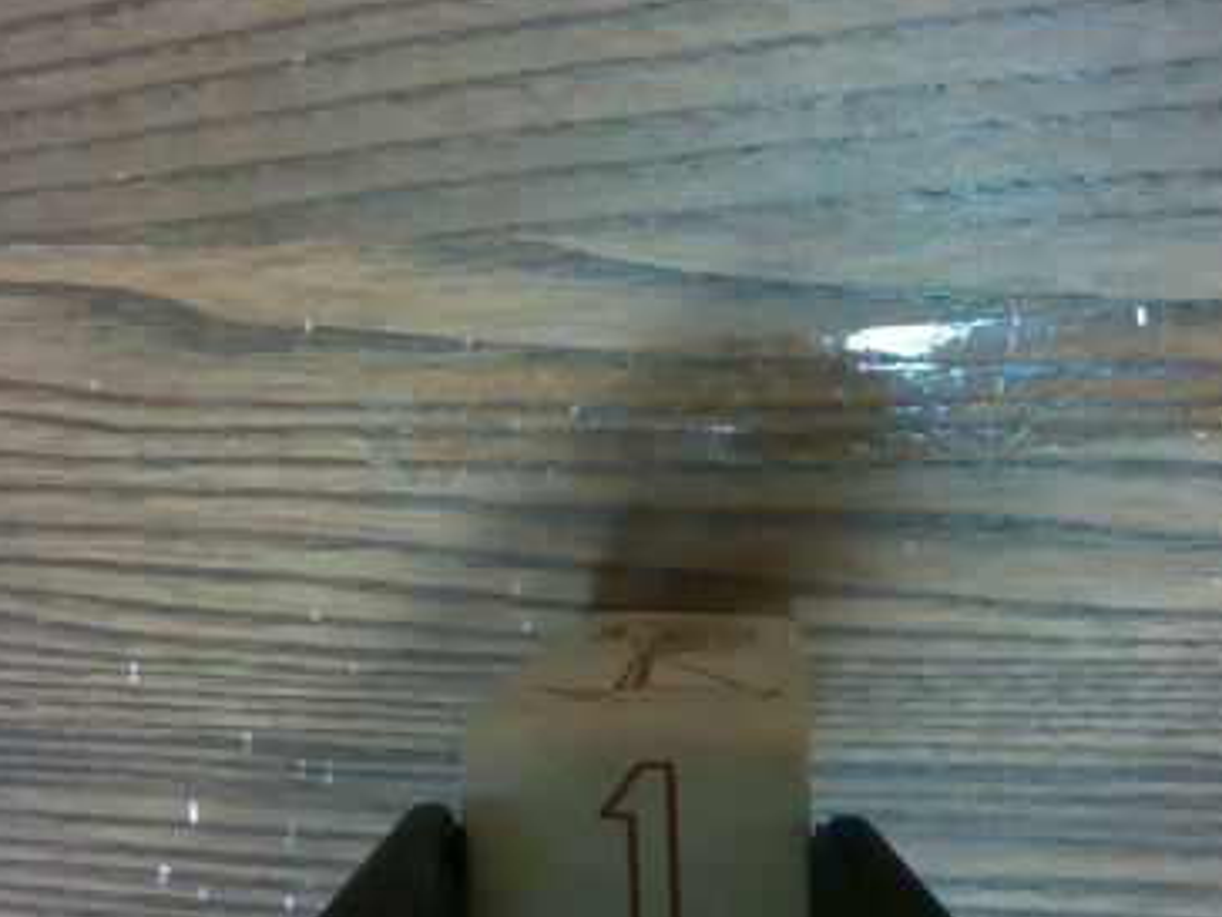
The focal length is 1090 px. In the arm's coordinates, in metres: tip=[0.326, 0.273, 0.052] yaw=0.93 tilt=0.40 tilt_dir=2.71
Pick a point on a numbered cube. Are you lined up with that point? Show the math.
Numbered cube: at (639, 744)
Going straight down, the gripper lands at: (669, 869)
Error right in the image ≈ -0.002 m
Error up in the image ≈ 0.013 m
Image right, in the arm's axes = (cos(yaw), sin(yaw)) = (cos(0.93), sin(0.93)) = (0.598, 0.802)
Image up, in the arm's axes = (-sin(yaw), cos(yaw)) = (-0.802, 0.598)
Move = error right × image right + error up × image up = -0.002 × (0.598, 0.802) + 0.013 × (-0.802, 0.598) = (-0.012, 0.006) m
New position = tip + move = (0.326, 0.273) + (-0.012, 0.006) = (0.314, 0.279) m
Length of the move = √((-0.012)² + 0.006²) = 0.013 m
Lined up (within 0.02 m)? 0.013 < 0.02, so yes
